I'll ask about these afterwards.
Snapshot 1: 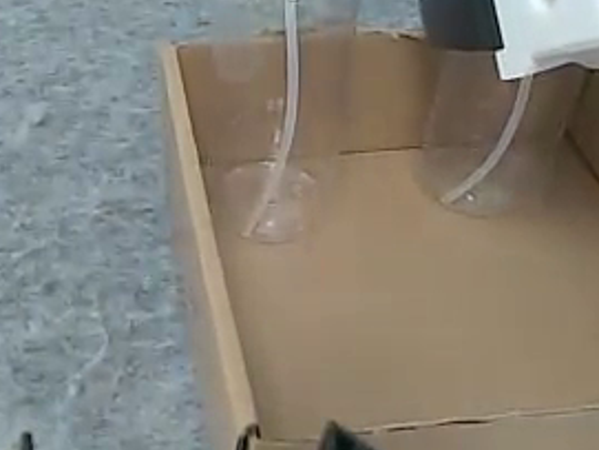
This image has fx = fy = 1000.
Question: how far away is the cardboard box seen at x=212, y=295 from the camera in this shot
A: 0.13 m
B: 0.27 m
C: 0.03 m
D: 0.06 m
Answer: B

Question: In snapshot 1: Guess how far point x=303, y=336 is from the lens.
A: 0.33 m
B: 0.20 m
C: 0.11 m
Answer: A

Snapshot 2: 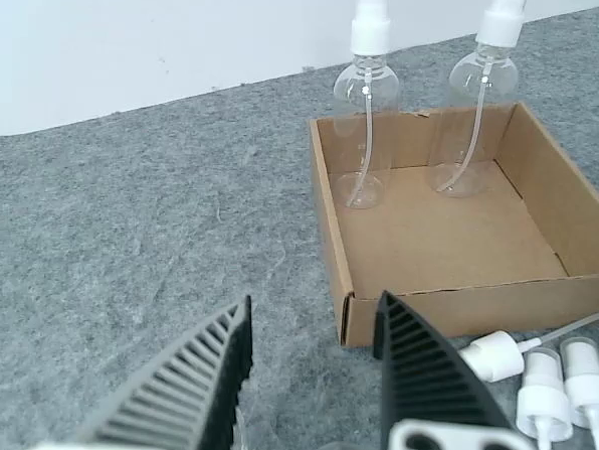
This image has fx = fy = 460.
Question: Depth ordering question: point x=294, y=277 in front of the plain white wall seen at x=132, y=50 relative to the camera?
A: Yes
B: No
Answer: A

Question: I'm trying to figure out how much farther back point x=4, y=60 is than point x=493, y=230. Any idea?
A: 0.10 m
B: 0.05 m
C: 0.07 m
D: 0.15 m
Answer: C

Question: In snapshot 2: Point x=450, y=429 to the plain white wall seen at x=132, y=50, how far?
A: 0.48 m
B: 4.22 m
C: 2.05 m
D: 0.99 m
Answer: A

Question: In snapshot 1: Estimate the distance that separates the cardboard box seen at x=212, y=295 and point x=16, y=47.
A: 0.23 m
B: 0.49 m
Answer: A

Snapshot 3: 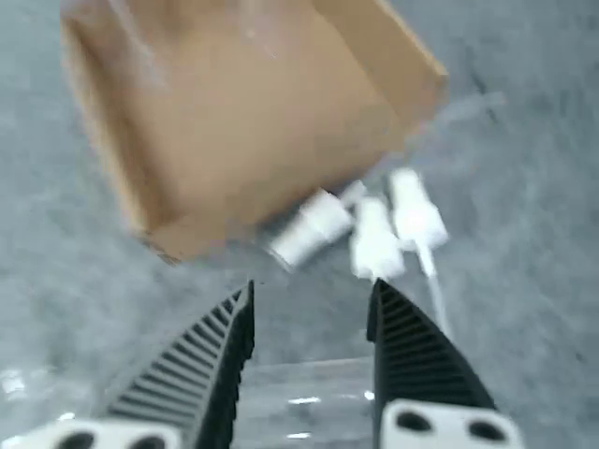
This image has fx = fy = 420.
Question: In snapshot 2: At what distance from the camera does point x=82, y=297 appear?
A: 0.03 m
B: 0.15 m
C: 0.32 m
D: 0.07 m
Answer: C

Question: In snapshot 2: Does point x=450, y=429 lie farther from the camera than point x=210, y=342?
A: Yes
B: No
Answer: B

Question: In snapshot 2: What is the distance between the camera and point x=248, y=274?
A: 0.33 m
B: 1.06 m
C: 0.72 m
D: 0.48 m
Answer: A

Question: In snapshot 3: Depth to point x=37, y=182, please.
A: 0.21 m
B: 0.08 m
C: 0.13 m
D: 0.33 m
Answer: A

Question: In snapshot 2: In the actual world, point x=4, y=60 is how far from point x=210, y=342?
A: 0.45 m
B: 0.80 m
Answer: A

